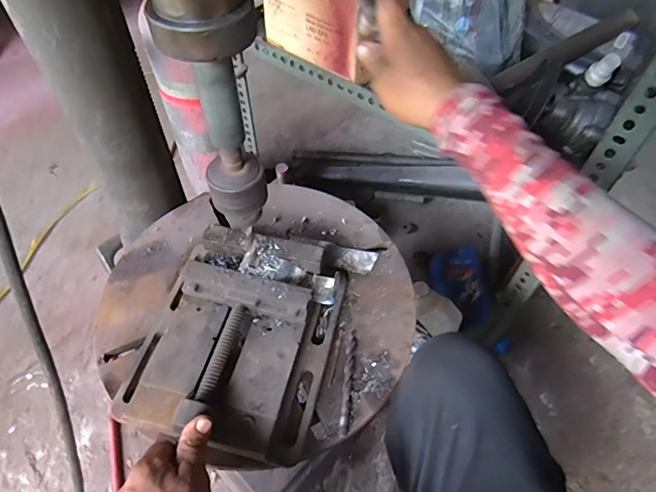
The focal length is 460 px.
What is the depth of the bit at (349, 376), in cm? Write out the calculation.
Edge pixels: (352, 329), (343, 437)
Actual size: about 12.3 cm
Apparent size = sqrt((352 - 343)^2 + (437 - 329)^2) = 108 px
Distance = focal length * actual size / apparent size = 460 * 12.3 / 108 = 52.4 cm
